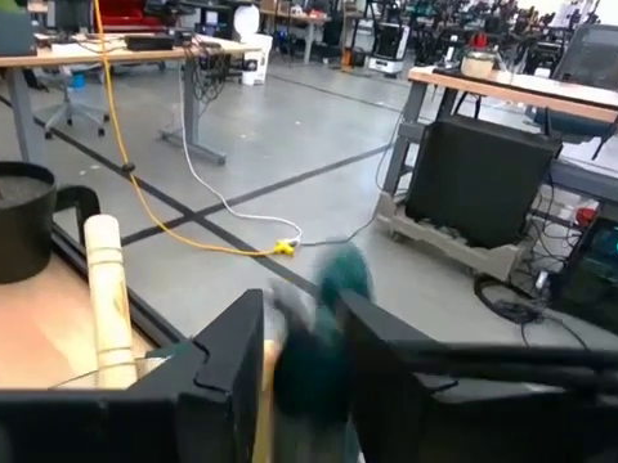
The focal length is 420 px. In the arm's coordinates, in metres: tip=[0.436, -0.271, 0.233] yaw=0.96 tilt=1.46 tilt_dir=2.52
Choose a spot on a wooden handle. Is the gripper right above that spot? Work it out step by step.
Wooden handle: pixel (106, 269)
Going straight down, the gripper lands: below the picture
Gap right in the picture: about -0.077 m
Gap up in the picture: about 0.075 m
Picture right, in the arm's axes = (cos(yaw), sin(yaw)) = (cos(0.96), sin(0.96)) = (0.574, 0.819)
Picture up, in the arm's axes = (-sin(yaw), cos(yaw)) = (-0.819, 0.574)
Move = gap right * picture right + gap up * picture up = -0.077 * (0.574, 0.819) + 0.075 * (-0.819, 0.574) = (-0.106, -0.020) m
Goal = tip + move = (0.436, -0.271) + (-0.106, -0.020) = (0.330, -0.291) m
Length of the move = sqrt((-0.106)^2 + (-0.020)^2) = 0.108 m
Lined up (within 0.02 m)? 0.108 >= 0.02, so no
